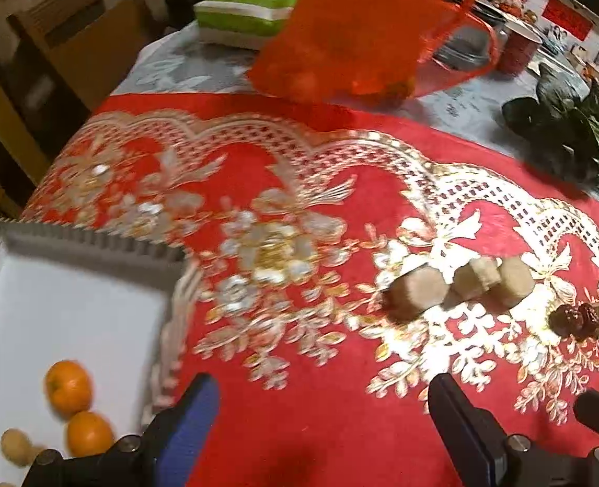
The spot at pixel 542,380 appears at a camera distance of 0.166 m.
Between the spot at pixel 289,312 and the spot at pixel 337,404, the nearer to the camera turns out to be the spot at pixel 337,404.
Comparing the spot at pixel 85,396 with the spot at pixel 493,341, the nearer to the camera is the spot at pixel 85,396.
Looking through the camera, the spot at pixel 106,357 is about 0.173 m away.
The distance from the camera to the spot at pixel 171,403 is 0.160 m.
